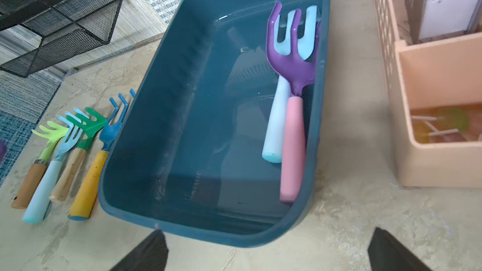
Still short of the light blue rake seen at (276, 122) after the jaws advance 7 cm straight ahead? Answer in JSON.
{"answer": true}
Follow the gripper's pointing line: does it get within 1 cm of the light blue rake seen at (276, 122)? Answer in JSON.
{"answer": false}
